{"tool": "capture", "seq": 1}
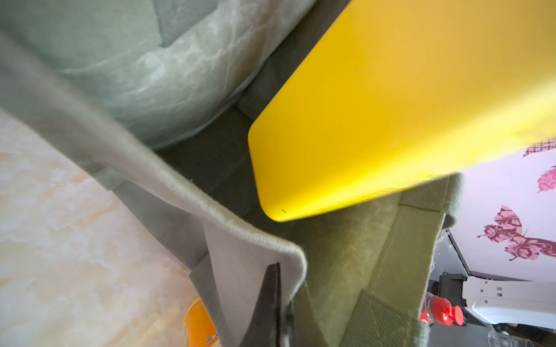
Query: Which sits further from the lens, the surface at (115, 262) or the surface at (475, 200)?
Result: The surface at (475, 200).
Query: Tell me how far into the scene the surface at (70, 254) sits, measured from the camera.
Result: 23.8 cm.
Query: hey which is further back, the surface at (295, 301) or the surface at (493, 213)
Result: The surface at (493, 213).
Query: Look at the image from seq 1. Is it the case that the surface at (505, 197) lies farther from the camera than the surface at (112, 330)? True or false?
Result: True.
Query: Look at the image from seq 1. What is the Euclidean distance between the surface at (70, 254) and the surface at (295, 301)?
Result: 31.8 cm.
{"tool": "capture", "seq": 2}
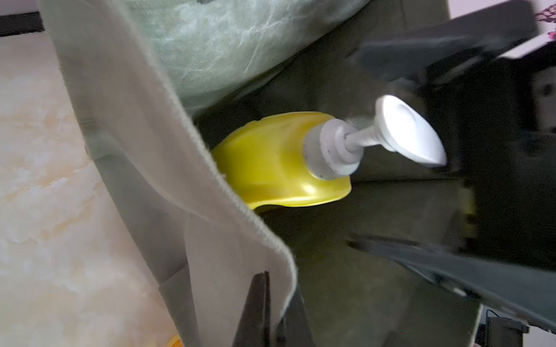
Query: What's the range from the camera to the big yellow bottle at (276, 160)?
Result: 17.9 cm.
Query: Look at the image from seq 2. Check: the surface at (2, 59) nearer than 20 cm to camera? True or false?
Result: False.
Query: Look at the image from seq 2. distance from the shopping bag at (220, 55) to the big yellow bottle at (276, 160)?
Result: 7.8 cm.
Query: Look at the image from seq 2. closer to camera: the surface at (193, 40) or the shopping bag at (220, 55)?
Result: The surface at (193, 40).
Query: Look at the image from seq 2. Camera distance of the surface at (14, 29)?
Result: 26.3 cm.
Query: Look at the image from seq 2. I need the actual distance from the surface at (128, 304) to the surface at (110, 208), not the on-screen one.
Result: 10.5 cm.
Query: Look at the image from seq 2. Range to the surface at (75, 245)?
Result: 26.6 cm.
